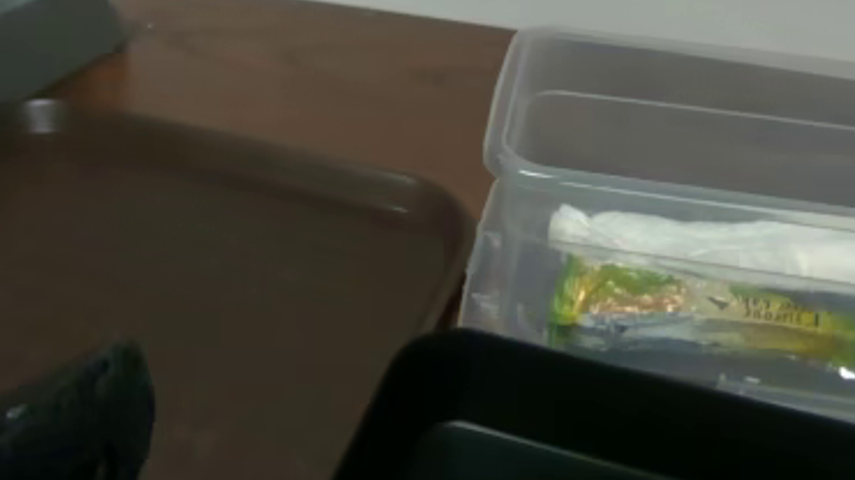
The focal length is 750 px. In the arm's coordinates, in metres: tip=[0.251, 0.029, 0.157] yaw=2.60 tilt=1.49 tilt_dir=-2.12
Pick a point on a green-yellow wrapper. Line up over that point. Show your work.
Green-yellow wrapper: pixel (627, 308)
Where the gripper would land: below the picture
Offset right in the picture ≈ 0.056 m
Offset up in the picture ≈ 0.178 m
Picture right, in the arm's axes = (cos(yaw), sin(yaw)) = (cos(2.60), sin(2.60)) = (-0.857, 0.516)
Picture up, in the arm's axes = (-sin(yaw), cos(yaw)) = (-0.516, -0.857)
Move = offset right · picture right + offset up · picture up = 0.056 · (-0.857, 0.516) + 0.178 · (-0.516, -0.857) = (-0.140, -0.124) m
Target = tip + move = (0.251, 0.029) + (-0.140, -0.124) = (0.111, -0.095) m
Length of the move = √((-0.140)² + (-0.124)²) = 0.187 m
Lined up before moving (within 0.02 m)? 0.187 ≥ 0.02, so no
